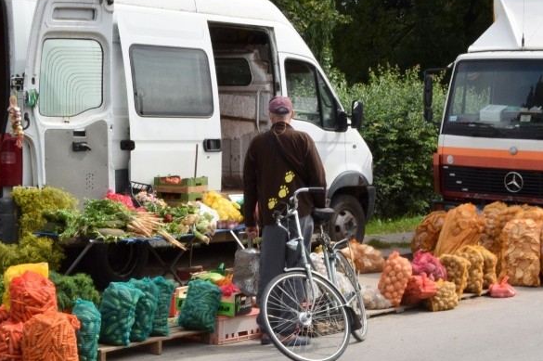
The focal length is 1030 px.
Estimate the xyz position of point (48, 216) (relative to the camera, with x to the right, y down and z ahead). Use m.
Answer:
(-2.02, 0.33, 9.30)

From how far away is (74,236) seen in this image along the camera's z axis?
9.18m

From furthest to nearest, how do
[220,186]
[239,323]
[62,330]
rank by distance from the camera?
[220,186], [239,323], [62,330]

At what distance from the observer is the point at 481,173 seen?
12.8 metres

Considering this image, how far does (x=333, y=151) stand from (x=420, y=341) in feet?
14.9

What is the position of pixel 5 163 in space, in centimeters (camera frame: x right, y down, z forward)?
(-243, -15, 935)

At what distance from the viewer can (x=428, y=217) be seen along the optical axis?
1284cm

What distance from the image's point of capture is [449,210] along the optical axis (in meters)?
12.9

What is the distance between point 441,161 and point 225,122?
9.27 ft

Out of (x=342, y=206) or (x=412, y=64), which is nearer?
(x=342, y=206)

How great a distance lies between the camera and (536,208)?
12.0m

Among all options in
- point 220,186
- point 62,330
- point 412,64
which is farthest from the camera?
point 412,64

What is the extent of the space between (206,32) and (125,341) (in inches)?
177

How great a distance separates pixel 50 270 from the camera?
8.91 metres

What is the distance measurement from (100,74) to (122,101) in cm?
46

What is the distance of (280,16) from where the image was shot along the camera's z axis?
12.6 metres

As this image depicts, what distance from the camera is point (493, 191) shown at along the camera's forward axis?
12803mm

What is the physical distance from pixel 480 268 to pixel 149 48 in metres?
4.14

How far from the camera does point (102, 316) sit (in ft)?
25.8

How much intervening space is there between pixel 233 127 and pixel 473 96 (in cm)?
308

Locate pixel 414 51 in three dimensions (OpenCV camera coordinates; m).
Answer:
(5.06, -4.57, 36.55)

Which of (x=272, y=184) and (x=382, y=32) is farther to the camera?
(x=382, y=32)

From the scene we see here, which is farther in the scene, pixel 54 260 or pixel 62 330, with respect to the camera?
pixel 54 260
